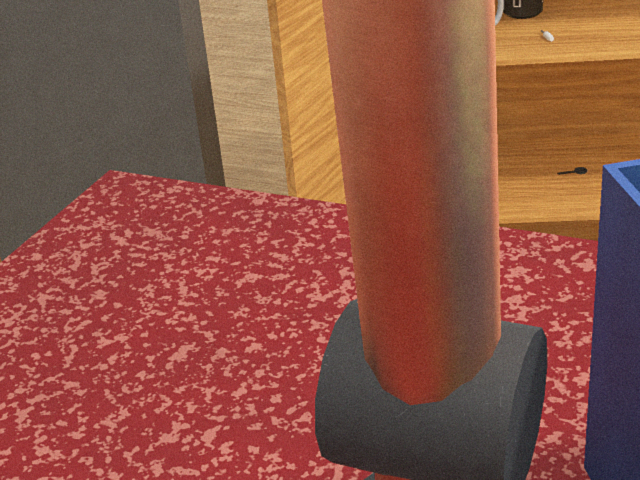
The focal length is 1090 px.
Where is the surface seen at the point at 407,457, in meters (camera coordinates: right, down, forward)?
(0.043, 0.108, 0.542)

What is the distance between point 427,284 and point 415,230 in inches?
1.18

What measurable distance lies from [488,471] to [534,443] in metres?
0.075

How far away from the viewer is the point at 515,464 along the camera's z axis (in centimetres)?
54.7

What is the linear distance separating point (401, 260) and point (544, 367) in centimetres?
14.6

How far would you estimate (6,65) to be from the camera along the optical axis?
6.316 ft

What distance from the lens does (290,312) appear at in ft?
2.867

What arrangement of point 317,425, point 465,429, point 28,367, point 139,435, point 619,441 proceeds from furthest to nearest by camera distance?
1. point 28,367
2. point 139,435
3. point 619,441
4. point 317,425
5. point 465,429

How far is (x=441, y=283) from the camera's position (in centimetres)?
48.8

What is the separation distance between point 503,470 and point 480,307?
0.266 ft

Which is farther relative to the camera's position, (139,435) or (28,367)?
(28,367)

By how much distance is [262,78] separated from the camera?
3.302 metres

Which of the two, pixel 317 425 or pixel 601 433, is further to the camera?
pixel 601 433

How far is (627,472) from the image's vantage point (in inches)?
24.62

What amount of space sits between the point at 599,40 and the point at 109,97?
82.7cm

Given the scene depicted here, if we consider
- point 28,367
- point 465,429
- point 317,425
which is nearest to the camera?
point 465,429

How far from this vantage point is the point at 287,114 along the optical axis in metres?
1.454

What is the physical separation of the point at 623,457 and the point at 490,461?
141 mm

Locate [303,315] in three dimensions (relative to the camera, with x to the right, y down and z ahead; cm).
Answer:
(-1.3, 6.0, 86.9)

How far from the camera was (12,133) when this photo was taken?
200.6 cm

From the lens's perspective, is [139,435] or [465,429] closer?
[465,429]

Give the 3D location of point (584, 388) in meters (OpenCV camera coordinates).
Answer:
(0.186, 0.104, 0.767)

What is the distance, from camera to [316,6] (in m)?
1.459
